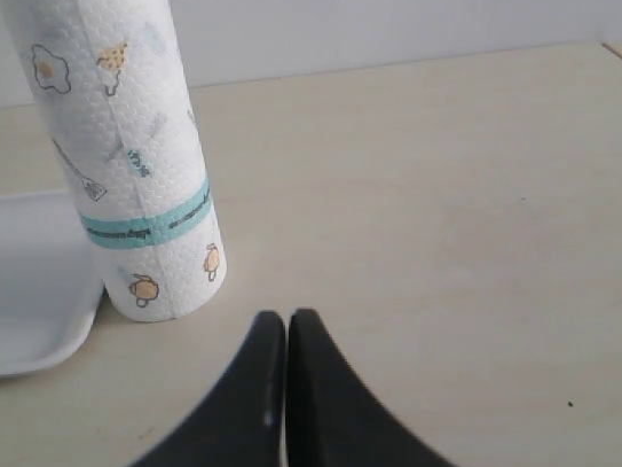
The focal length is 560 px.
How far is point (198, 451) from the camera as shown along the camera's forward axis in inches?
2.72

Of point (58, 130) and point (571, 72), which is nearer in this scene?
point (58, 130)

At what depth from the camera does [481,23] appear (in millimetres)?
656

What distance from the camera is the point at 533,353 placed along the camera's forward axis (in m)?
0.330

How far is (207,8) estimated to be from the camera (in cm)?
62.3

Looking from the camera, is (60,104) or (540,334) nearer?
(60,104)

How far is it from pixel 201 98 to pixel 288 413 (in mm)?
598

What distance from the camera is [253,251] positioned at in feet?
1.384

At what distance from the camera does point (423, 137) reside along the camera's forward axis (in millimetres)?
535

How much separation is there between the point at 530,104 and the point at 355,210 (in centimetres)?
24.3

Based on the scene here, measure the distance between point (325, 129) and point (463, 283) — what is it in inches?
9.82

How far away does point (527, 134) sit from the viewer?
52.2 centimetres

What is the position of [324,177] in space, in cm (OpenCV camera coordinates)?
(1.2, -5.0, 49.6)

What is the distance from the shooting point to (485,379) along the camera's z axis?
319 millimetres

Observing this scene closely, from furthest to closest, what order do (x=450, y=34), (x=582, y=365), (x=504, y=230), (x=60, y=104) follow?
(x=450, y=34) → (x=504, y=230) → (x=582, y=365) → (x=60, y=104)

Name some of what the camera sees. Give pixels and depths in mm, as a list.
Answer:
- roll (115, 132): 291 mm

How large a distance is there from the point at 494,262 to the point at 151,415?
0.239 metres

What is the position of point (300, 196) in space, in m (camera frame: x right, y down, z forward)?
(-0.009, -0.031, 0.475)
